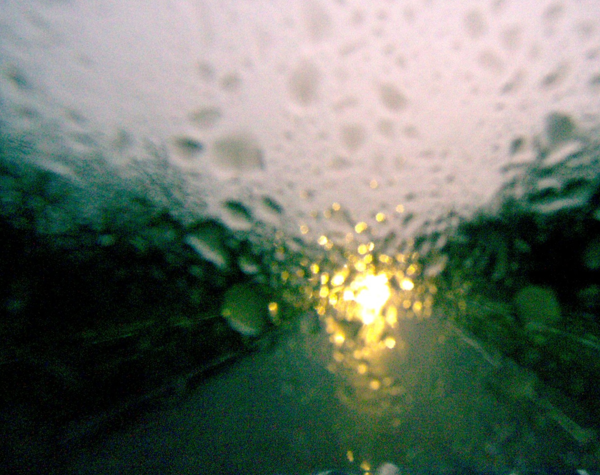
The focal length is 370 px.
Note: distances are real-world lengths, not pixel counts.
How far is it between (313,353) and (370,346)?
1344 millimetres

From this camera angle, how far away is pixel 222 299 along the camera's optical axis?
27661mm

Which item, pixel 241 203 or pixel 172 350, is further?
pixel 241 203

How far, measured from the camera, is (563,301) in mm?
15326

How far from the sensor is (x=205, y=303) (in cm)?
2536

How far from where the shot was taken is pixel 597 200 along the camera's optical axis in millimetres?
13932

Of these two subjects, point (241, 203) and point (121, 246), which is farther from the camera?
point (241, 203)

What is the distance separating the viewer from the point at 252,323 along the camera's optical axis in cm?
1252

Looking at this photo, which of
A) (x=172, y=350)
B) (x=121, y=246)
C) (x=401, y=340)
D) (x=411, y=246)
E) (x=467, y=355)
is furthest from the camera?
(x=411, y=246)

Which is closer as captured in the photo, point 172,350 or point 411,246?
point 172,350

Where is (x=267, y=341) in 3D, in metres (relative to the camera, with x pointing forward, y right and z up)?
(10.49, -0.86, -2.84)

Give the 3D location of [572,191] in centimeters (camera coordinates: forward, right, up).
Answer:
(1644, 1354, 249)

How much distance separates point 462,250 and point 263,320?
1279 inches

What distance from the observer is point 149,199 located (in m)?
26.1

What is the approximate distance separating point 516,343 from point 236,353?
6661 millimetres

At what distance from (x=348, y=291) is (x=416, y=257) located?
27.3 meters

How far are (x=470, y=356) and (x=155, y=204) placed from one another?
26.4 meters

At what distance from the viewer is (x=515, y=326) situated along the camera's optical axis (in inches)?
413

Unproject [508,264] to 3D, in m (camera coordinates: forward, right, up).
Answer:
(23.36, 14.35, -1.67)

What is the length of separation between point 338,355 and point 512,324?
6898 millimetres

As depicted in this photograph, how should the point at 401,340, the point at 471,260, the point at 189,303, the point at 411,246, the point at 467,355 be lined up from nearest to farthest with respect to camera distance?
the point at 467,355 < the point at 401,340 < the point at 189,303 < the point at 471,260 < the point at 411,246

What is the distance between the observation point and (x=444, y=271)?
44.3 m

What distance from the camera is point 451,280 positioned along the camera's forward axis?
40.9m
